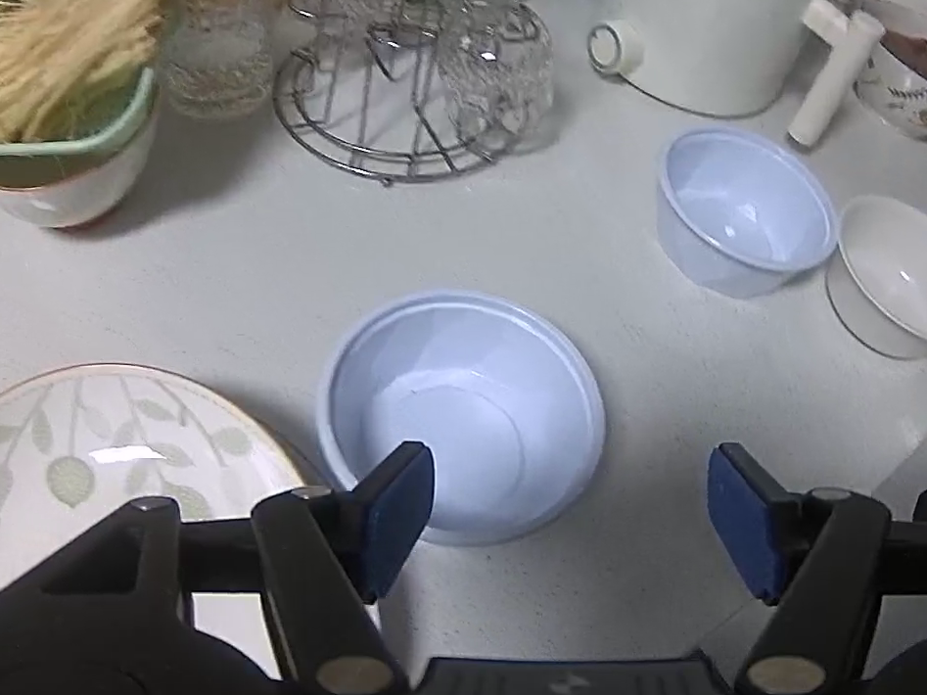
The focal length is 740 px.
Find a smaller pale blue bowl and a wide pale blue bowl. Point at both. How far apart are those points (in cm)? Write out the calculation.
Smaller pale blue bowl: pixel (741, 222), depth: about 47.8 cm
Wide pale blue bowl: pixel (467, 418), depth: about 34.1 cm
Gap across the image: about 19.3 cm
Depth gap = 47.8 - 34.1 = 13.7 cm
Distance = sqrt(gap across the image^2 + depth gap^2) = sqrt(19.3^2 + 13.7^2) = 23.7 cm
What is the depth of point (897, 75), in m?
0.56
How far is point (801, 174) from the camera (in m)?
0.46
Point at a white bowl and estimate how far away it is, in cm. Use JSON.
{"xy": [907, 276], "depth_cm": 47.6}
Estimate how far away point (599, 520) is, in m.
0.33
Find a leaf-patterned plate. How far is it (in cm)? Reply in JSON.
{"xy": [85, 477], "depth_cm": 24.6}
